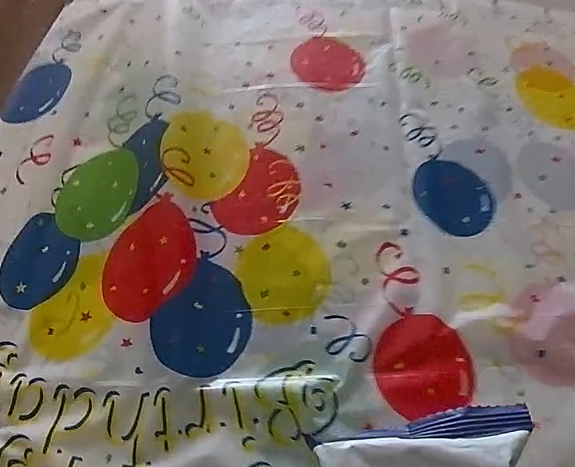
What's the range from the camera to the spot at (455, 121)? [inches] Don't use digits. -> twelve inches
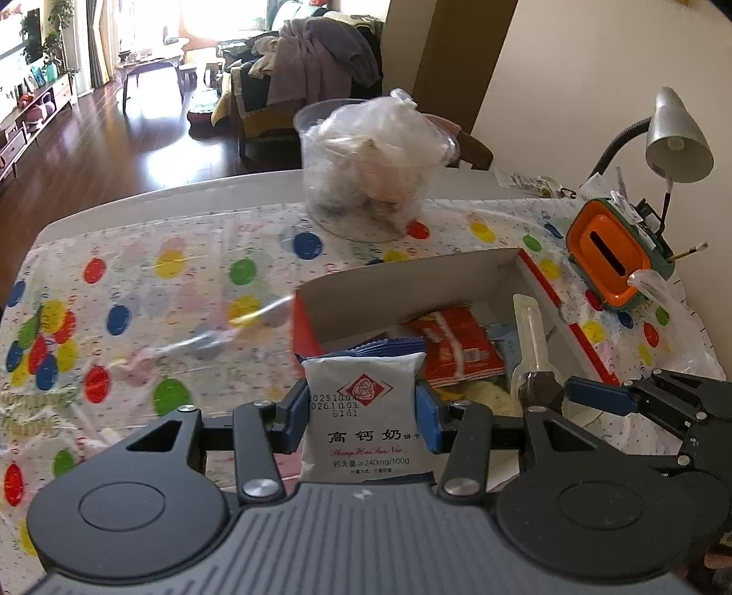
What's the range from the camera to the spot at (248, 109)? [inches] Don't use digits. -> sixty-two inches
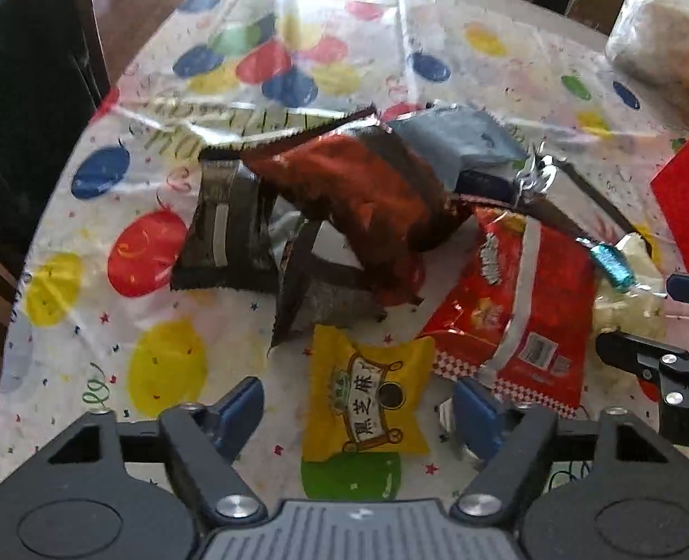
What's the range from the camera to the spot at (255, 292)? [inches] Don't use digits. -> eight inches
